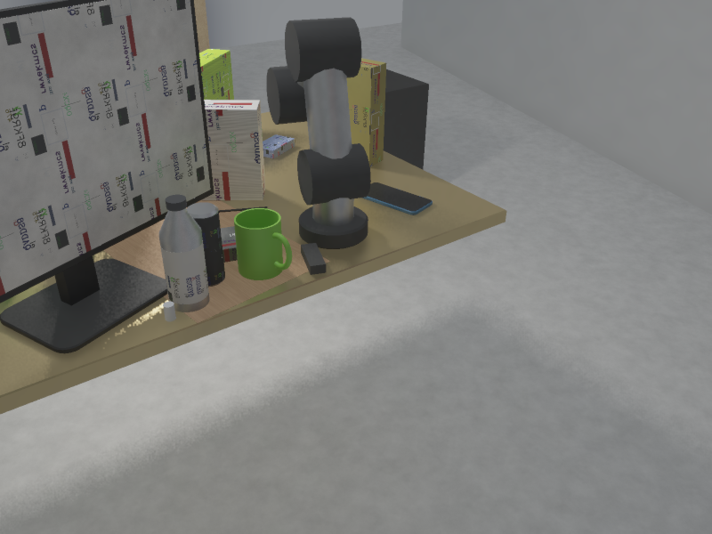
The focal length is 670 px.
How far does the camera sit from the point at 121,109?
3.292 ft

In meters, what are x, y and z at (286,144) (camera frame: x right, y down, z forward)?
(-0.171, -0.300, 1.633)

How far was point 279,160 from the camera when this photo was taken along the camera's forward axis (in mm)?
1591

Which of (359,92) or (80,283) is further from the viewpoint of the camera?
(359,92)

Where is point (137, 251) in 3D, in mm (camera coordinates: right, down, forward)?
(-396, -28, 1209)

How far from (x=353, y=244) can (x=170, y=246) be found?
1.196 feet

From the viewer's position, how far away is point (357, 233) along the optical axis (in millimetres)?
1225

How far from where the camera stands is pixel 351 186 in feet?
3.89

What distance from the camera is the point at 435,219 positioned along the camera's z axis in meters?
1.34

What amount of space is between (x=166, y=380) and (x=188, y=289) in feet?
3.93

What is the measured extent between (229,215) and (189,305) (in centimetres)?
33.8

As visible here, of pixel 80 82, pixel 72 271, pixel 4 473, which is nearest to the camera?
pixel 80 82

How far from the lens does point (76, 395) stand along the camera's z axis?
205.9cm

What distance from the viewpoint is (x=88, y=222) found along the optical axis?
1.01 m

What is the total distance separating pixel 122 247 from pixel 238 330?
1.17 m

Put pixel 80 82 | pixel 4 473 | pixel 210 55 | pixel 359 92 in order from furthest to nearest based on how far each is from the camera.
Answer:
pixel 4 473 > pixel 210 55 > pixel 359 92 > pixel 80 82

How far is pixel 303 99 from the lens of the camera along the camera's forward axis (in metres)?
1.17

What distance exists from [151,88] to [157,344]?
399 millimetres

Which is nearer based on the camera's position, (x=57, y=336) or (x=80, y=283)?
(x=57, y=336)

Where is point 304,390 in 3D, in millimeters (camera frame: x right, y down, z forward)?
(-161, 387, 2094)

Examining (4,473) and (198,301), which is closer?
(198,301)

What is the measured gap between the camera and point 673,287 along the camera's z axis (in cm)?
264.4

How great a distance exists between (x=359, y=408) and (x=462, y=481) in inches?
15.40
